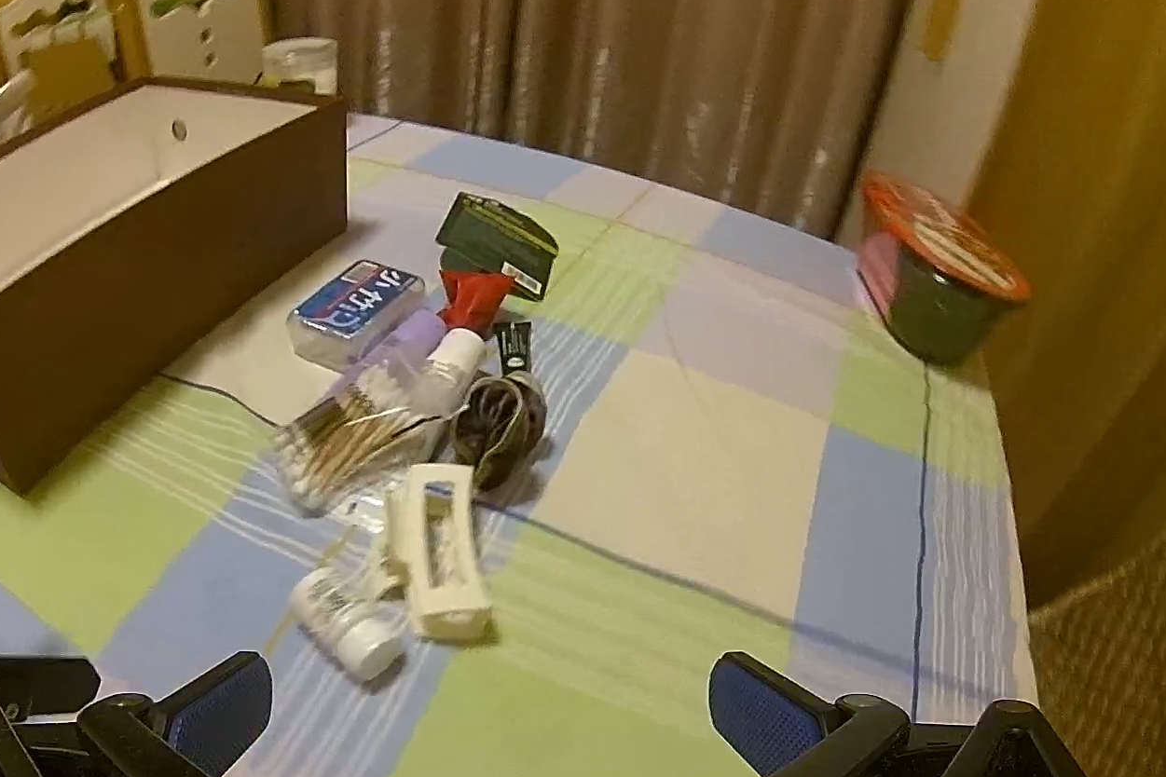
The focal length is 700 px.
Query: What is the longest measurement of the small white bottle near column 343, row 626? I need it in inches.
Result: 2.1 inches
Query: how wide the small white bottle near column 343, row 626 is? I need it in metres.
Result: 0.027 metres
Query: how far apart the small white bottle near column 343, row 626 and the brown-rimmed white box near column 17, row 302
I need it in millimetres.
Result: 234 millimetres
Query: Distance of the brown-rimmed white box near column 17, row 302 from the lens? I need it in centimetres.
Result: 28.7 centimetres
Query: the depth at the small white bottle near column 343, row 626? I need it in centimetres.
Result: 28.2 centimetres
